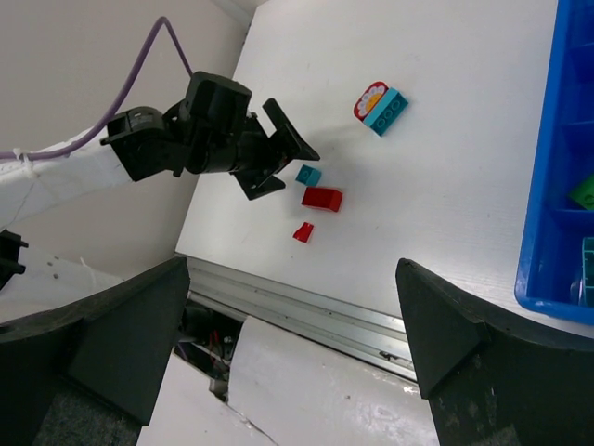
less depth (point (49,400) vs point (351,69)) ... Point (49,400).
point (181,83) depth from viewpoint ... 93.5 centimetres.
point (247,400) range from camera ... 57.3 centimetres.
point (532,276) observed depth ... 29.4 centimetres.
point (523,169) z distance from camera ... 39.9 centimetres.
